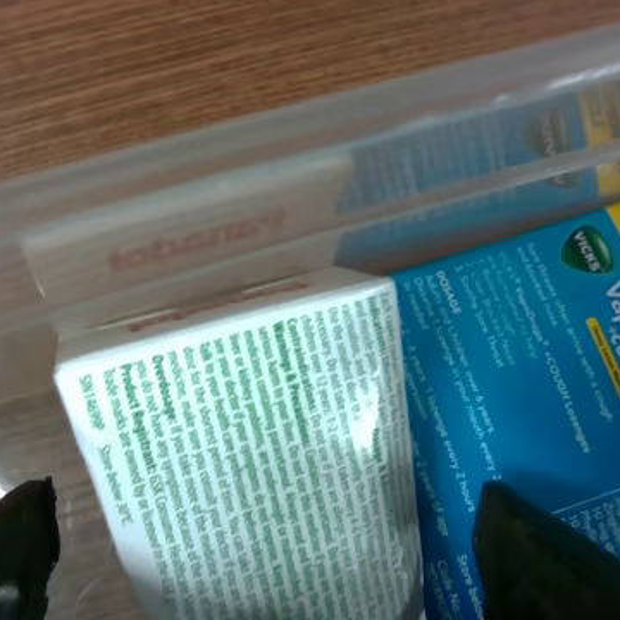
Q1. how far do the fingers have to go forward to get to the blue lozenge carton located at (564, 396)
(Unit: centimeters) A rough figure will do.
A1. 2 centimeters

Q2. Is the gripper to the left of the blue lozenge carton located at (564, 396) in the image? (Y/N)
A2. Y

